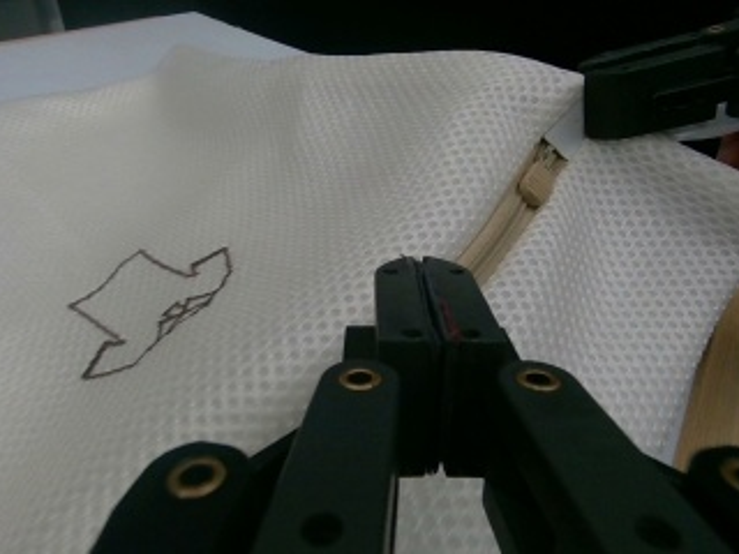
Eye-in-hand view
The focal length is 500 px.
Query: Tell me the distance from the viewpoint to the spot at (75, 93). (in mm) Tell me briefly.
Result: Roughly 316mm.
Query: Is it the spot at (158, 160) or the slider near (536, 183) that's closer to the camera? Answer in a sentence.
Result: The slider near (536, 183) is the nearer one.
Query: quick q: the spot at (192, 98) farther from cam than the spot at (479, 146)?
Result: yes
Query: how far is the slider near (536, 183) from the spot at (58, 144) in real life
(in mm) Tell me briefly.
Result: Roughly 257mm in a straight line.
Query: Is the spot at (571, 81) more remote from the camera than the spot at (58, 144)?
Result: no
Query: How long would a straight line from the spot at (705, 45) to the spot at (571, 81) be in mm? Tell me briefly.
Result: Somewhere around 43mm.
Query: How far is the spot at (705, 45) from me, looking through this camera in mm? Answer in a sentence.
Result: I'd say 165mm.
